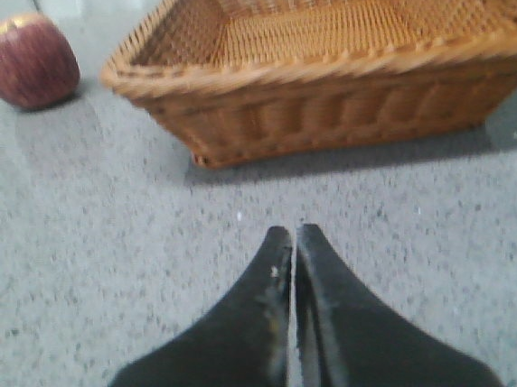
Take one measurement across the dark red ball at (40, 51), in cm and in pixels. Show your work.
Physical span ≈ 7.5 cm
Opposite edges: (40, 13), (40, 108)
Span in the image = 108 - 13 = 95 px
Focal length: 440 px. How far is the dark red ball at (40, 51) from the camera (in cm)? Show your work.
Distance = focal length * physical span / span in the image = 440 * 7.5 / 95 = 34.7 cm
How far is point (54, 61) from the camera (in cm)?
35.1
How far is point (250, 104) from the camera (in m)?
0.214
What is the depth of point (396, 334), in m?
0.066
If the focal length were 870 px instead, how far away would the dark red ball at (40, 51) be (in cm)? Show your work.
Distance = focal length * physical span / span in the image = 870 * 7.5 / 95 = 68.7 cm
